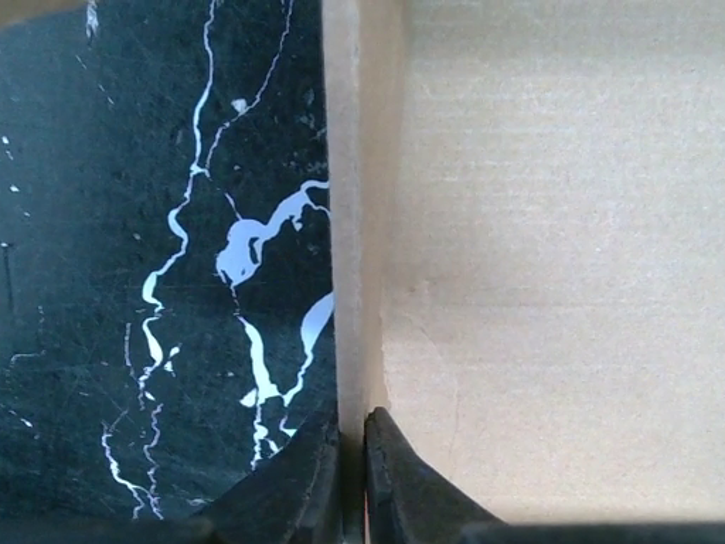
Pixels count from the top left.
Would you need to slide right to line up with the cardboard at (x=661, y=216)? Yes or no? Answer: Yes
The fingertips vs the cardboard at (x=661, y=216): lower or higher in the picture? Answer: Lower
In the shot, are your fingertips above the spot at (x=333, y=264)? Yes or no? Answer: No
